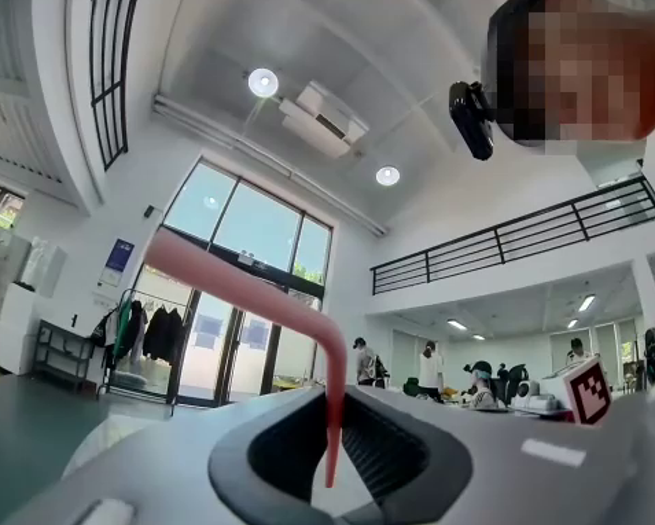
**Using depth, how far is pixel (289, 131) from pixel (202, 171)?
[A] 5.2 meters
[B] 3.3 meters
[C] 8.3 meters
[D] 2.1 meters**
[D] 2.1 meters

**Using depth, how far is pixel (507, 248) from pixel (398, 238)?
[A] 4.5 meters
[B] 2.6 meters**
[B] 2.6 meters

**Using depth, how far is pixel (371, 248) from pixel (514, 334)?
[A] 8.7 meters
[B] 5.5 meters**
[B] 5.5 meters

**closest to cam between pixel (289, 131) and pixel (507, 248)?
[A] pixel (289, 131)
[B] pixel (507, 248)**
[B] pixel (507, 248)

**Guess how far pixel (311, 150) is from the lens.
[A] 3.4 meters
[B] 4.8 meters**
[B] 4.8 meters

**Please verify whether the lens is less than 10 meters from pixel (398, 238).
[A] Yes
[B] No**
[A] Yes

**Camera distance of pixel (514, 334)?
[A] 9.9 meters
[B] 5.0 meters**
[B] 5.0 meters

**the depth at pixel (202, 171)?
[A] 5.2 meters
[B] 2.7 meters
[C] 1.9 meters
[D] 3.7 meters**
[D] 3.7 meters

